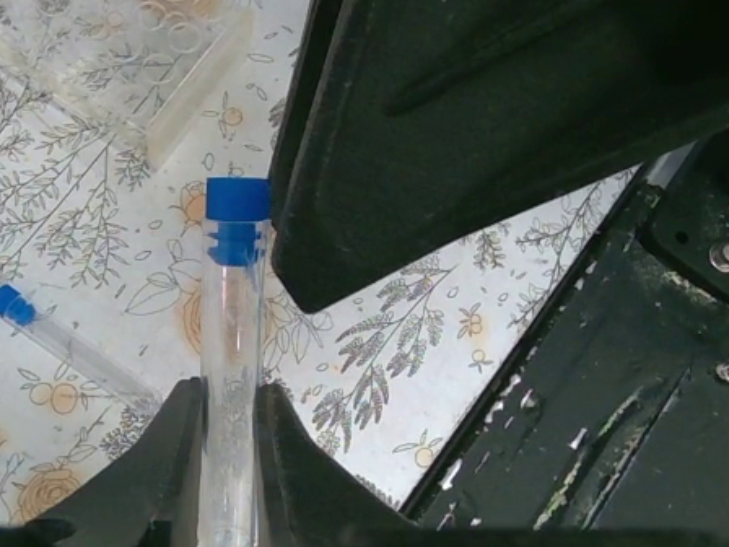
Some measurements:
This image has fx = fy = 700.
Out of the spot at pixel (532,318) and the spot at pixel (409,31), the one further from the camera is the spot at pixel (532,318).
In camera coordinates, the spot at pixel (480,435) has a depth of 31.4 cm.
The estimated distance from the spot at pixel (532,318) to the spot at pixel (480,435) is 6.0 cm.
The scene depth at the spot at pixel (308,485) is 8.8 cm.
The camera's distance to the spot at pixel (319,404) is greater than its distance to the spot at pixel (292,223) by 18.7 cm.
The z-distance from the camera to the spot at pixel (4,21) is 31.6 cm.
The Euclidean distance from the spot at pixel (292,223) to the spot at pixel (4,21) measures 28.2 cm.
